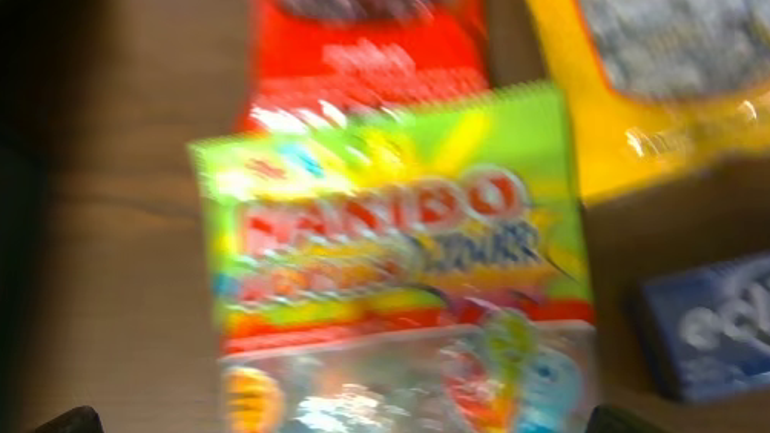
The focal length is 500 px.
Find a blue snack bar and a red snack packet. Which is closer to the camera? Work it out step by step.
Blue snack bar: at (735, 314), depth ≈ 14.8 cm
Red snack packet: at (364, 51), depth ≈ 19.3 cm
Compare the depths: 14.8 < 19.3
Closer: blue snack bar
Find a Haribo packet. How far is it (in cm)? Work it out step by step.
Pixel: (405, 314)
Edges: (224, 353), (593, 309)
Size in pixels = √((593 - 224)² + (353 - 309)²) = 372 px
Physical size ≈ 12.6 cm
Distance = focal length · physical size / size in pixels = 500 · 12.6 / 372 = 16.9 cm
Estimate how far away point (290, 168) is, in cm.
18.9
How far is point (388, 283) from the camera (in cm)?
17.2
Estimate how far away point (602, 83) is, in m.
0.175
